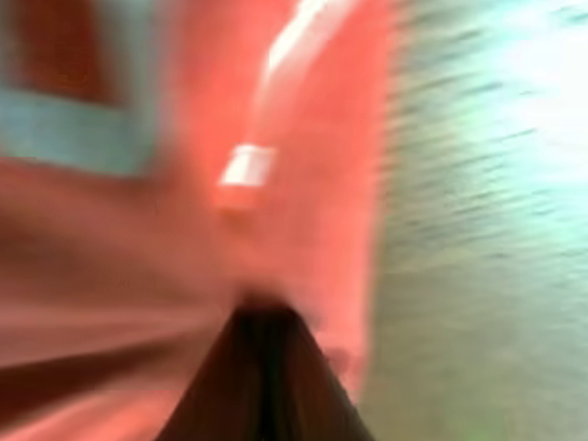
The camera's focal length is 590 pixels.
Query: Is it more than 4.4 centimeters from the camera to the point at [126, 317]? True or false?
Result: true
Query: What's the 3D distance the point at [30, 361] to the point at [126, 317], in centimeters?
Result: 2.3 centimeters
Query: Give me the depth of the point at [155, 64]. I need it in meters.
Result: 0.085 meters
